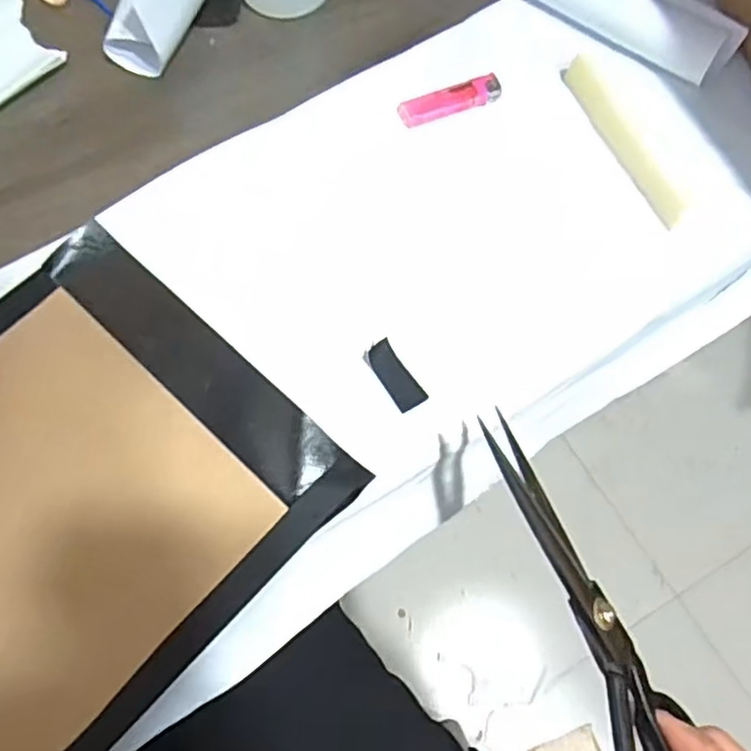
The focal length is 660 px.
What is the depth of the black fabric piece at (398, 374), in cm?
40.8
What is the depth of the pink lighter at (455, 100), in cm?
48.8
